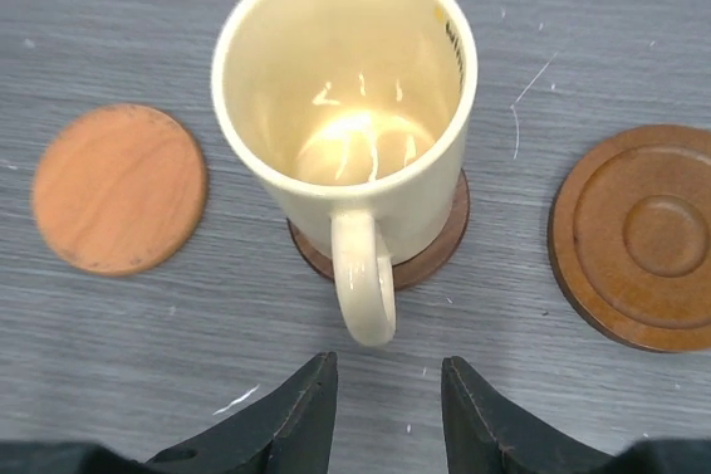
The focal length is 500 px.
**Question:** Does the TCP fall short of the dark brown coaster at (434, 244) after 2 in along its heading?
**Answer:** yes

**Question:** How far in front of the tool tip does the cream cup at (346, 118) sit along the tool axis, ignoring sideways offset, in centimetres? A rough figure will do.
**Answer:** 13 cm

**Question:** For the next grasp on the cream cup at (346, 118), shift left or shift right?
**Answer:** left

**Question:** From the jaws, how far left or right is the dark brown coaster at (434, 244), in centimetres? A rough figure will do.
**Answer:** right: 2 cm

